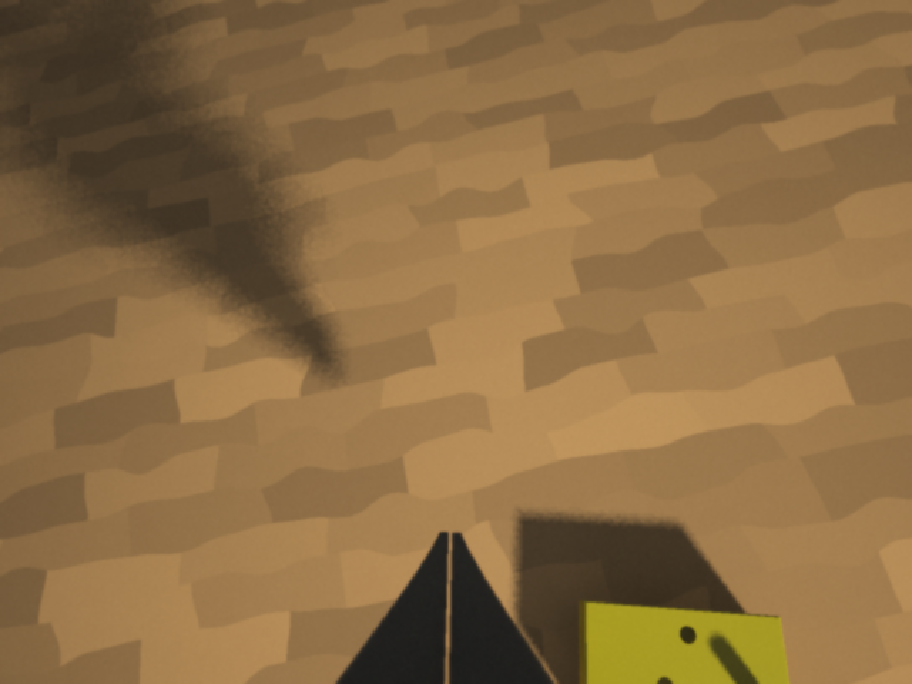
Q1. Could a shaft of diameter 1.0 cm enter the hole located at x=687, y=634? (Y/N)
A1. N

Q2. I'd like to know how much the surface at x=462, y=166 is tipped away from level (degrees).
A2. 0 degrees

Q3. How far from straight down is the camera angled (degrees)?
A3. 25 degrees

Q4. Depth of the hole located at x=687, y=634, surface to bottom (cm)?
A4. 0.5 cm

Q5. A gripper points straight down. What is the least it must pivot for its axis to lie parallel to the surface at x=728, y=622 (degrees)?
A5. 89 degrees

